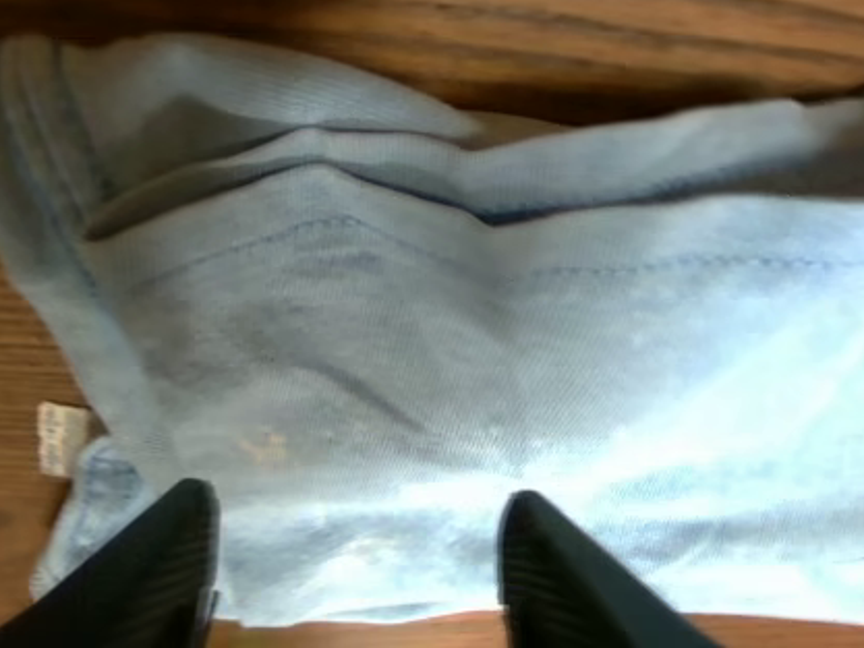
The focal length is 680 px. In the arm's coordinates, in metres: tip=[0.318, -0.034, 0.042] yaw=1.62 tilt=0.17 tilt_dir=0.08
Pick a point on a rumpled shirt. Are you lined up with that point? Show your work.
Rumpled shirt: pixel (485, 317)
Spot straight below the gripper: (357, 332)
Gap right in the picture: about 0.024 m
Gap up in the picture: about 0.003 m
Picture right, in the arm's axes = (cos(yaw), sin(yaw)) = (cos(1.62), sin(1.62)) = (-0.049, 0.999)
Picture up, in the arm's axes = (-sin(yaw), cos(yaw)) = (-0.999, -0.049)
Move = gap right * picture right + gap up * picture up = 0.024 * (-0.049, 0.999) + 0.003 * (-0.999, -0.049) = (-0.004, 0.024) m
Goal = tip + move = (0.318, -0.034) + (-0.004, 0.024) = (0.314, -0.010) m
Length of the move = sqrt((-0.004)^2 + 0.024^2) = 0.024 m
Lined up (within 0.02 m)? 0.024 >= 0.02, so no
